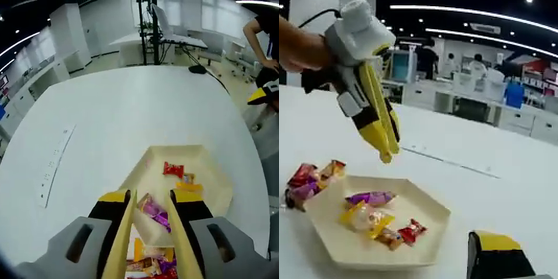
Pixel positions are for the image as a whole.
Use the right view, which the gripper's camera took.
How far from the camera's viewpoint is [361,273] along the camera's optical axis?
226 millimetres

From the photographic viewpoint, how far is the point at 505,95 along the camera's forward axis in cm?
250.2

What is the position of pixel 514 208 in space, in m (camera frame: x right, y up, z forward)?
(0.221, -0.143, 0.435)

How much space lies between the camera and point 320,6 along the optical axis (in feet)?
8.089

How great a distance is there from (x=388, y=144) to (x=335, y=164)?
7.94 inches

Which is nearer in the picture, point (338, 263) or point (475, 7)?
point (338, 263)

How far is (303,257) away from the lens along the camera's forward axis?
220 millimetres

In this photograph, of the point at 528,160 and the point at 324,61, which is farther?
the point at 528,160

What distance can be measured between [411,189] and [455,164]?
24.1 cm

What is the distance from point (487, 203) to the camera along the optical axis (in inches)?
17.31

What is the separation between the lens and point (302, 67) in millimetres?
264

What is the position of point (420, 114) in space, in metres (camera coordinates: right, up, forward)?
(0.013, 0.126, 1.124)

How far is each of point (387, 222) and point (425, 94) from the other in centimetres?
232.8

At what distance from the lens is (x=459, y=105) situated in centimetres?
344.7

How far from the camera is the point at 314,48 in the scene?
247 millimetres

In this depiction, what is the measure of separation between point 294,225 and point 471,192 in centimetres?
36.0

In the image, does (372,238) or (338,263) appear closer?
(338,263)
